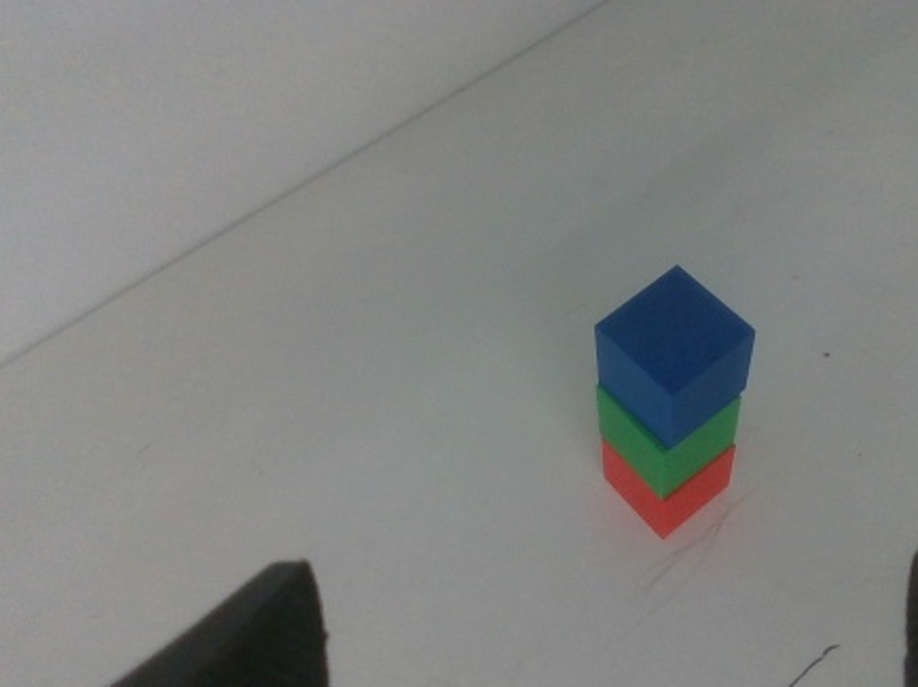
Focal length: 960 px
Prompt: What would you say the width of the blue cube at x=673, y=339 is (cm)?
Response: I'd estimate 6.3 cm.

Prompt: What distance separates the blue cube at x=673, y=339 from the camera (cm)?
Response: I'd say 39.9 cm.

